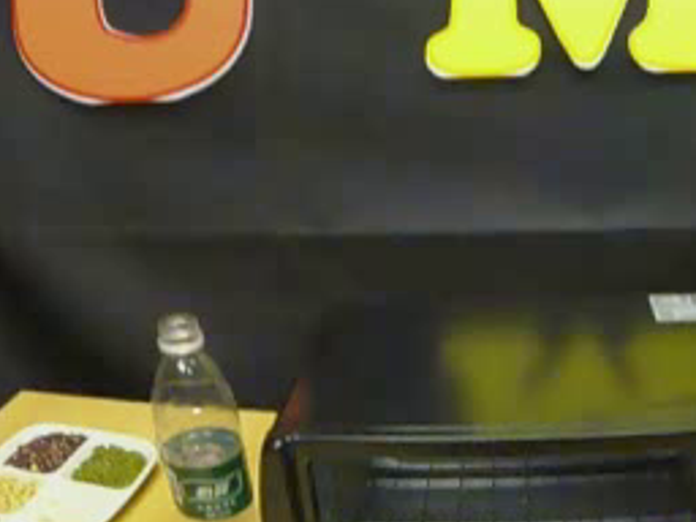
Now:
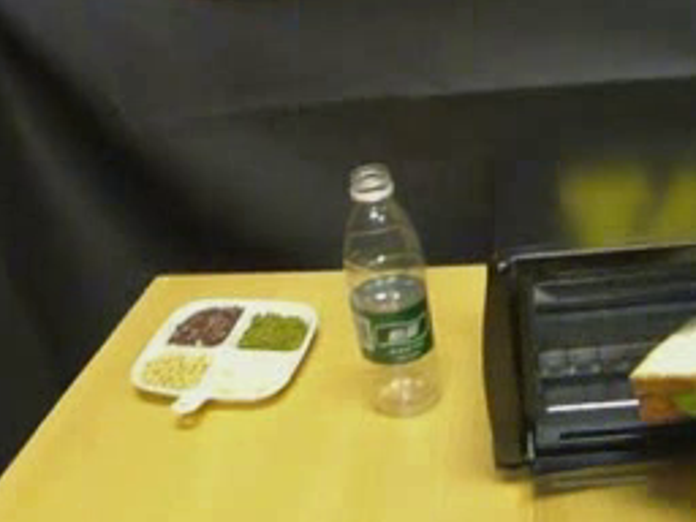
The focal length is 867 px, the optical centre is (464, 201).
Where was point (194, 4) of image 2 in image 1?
[74, 117]
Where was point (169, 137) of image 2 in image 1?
[42, 250]
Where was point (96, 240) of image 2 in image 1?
out of view
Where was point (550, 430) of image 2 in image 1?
out of view
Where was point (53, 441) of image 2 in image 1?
out of view
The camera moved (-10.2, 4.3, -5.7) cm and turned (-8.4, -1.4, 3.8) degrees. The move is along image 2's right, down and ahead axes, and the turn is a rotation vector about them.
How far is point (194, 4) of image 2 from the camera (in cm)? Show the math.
Same point in image 1: (74, 117)
Lens distortion: too large to triangulate
Depth by eye ≈ 85.8 cm
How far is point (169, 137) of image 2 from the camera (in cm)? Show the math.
Same point in image 1: (42, 250)
Lens distortion: too large to triangulate
Depth by eye ≈ 90.3 cm
